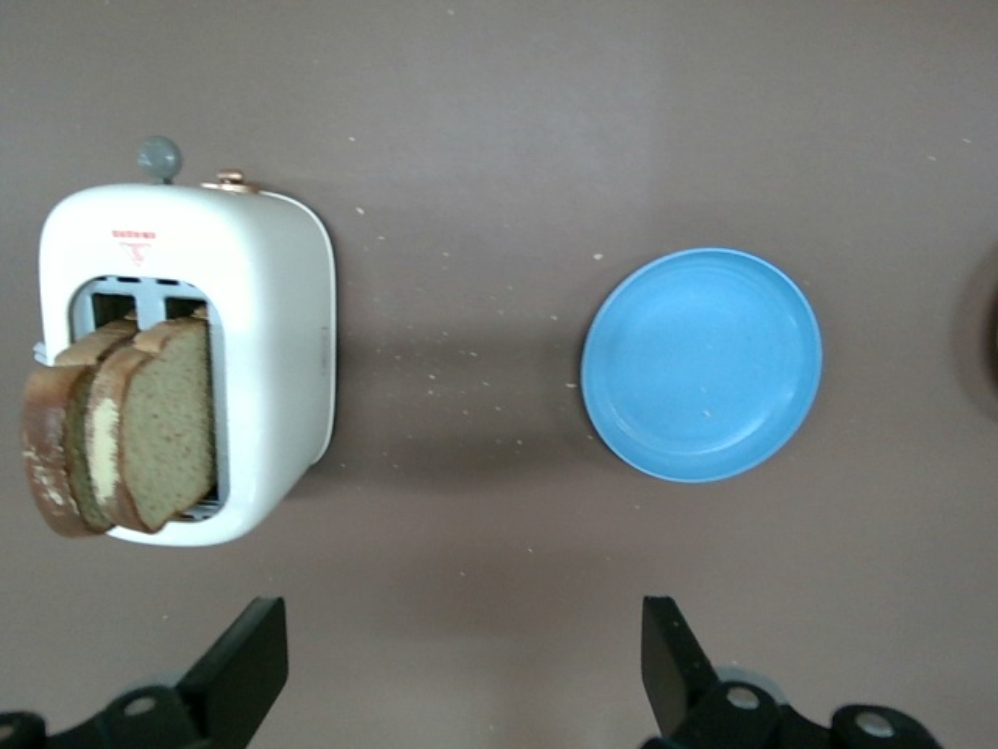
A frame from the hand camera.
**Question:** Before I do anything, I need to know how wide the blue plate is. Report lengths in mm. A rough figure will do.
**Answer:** 200

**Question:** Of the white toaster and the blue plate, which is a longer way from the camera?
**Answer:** blue plate

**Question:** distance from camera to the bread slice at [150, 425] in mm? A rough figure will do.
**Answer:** 312

